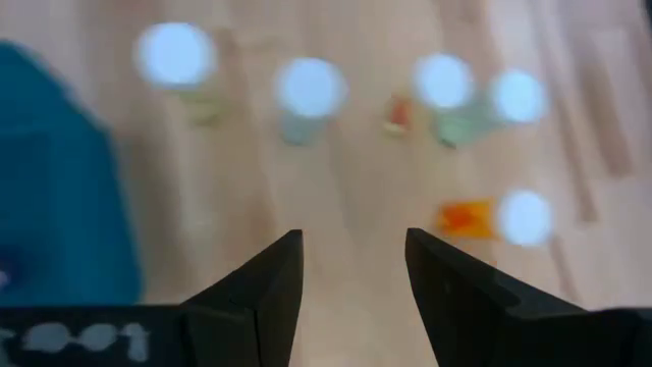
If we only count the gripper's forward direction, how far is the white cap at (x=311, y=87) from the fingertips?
Approx. 5.2 cm
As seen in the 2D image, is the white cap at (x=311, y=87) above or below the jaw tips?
Above
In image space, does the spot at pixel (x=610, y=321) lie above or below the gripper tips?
Below
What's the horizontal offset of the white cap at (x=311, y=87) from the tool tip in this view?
Left: 1.8 cm
